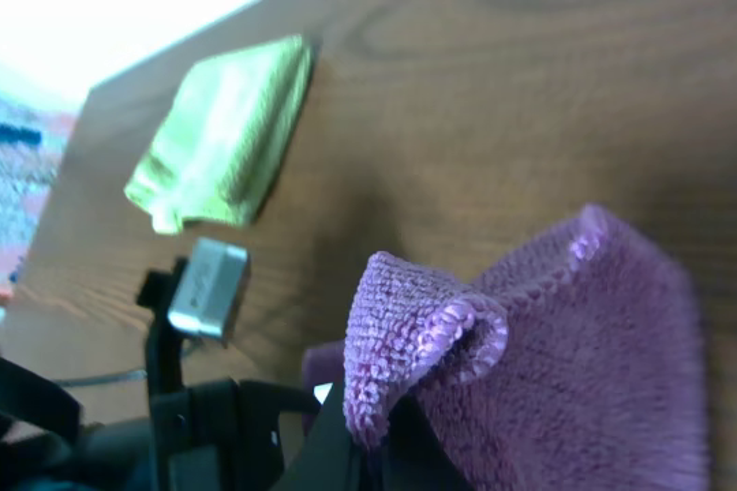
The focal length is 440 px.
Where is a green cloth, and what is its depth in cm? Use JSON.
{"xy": [205, 172], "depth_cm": 33.6}
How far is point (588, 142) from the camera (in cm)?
20.2
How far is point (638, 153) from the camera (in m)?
0.19
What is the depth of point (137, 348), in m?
0.39
